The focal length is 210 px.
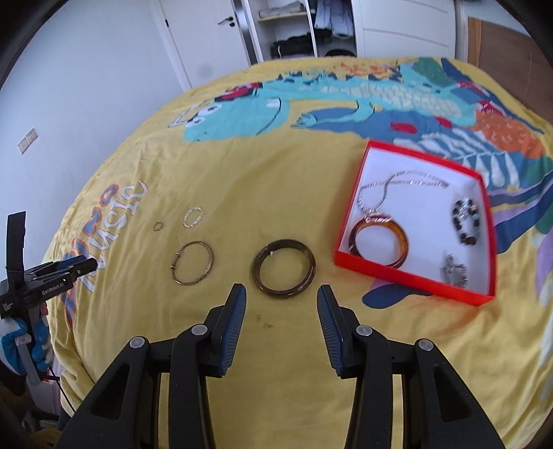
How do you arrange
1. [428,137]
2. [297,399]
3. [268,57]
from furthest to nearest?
[268,57]
[428,137]
[297,399]

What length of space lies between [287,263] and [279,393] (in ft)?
0.489

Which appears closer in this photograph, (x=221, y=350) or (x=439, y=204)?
(x=221, y=350)

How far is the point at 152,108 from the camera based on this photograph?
1.543m

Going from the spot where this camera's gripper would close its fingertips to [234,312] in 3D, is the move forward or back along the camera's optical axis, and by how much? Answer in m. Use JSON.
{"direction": "back", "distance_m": 0.042}

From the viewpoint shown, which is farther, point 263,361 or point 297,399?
point 263,361

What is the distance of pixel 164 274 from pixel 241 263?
0.409 feet

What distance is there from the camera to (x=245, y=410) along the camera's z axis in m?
0.161

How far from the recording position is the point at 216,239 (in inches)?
11.64

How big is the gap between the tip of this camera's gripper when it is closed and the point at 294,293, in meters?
0.102

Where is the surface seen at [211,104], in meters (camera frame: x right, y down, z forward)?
(-0.256, -0.481, 0.647)

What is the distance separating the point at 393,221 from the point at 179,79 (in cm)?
264.8

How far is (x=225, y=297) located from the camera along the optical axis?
244 millimetres

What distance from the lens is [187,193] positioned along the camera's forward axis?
0.367 meters

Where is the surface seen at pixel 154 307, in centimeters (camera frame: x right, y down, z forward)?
(-17.8, 10.1, 24.9)

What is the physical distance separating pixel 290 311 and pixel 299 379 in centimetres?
7.5

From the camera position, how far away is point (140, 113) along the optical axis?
1.425m

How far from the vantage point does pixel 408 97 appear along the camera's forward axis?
441 mm

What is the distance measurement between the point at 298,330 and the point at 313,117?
43.7cm

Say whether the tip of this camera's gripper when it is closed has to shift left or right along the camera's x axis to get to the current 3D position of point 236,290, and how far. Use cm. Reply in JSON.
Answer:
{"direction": "left", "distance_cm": 2.4}

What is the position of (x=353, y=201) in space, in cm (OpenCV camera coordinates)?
(8.7, -4.1, 24.8)

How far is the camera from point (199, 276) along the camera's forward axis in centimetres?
26.7

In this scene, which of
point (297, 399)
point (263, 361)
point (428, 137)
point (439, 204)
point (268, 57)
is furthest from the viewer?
point (268, 57)

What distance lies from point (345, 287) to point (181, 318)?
20.3 cm

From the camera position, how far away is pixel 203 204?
34.1cm

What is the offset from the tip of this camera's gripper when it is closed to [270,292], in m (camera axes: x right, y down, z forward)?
(-0.013, 0.027, 0.103)

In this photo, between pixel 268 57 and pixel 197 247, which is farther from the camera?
pixel 268 57
